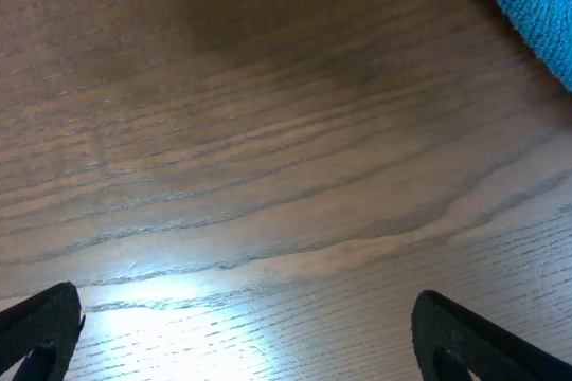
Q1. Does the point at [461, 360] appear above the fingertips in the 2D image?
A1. No.

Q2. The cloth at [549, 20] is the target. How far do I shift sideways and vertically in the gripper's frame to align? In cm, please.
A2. It's 14.4 cm to the right and 7.7 cm up in the gripper's frame.

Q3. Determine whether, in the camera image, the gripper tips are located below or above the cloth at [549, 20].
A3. In the camera image, the gripper tips are below the cloth at [549, 20].

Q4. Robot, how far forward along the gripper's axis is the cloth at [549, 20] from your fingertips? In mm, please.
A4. The cloth at [549, 20] is 110 mm ahead.

